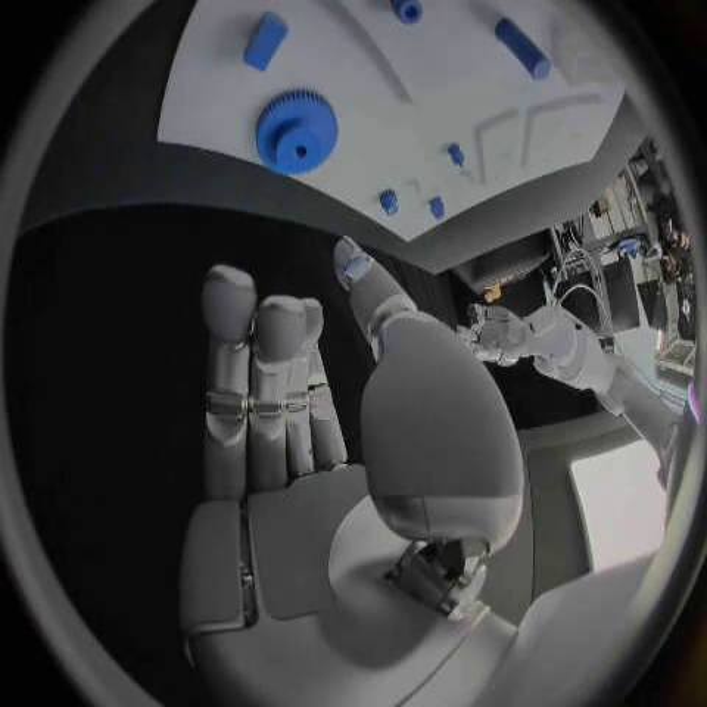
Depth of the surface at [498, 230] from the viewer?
15.3 in.
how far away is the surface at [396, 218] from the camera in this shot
10.7 in.
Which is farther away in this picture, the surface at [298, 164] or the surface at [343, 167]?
The surface at [343, 167].
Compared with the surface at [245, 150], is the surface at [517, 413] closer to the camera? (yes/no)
No.
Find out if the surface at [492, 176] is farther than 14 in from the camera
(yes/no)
No.
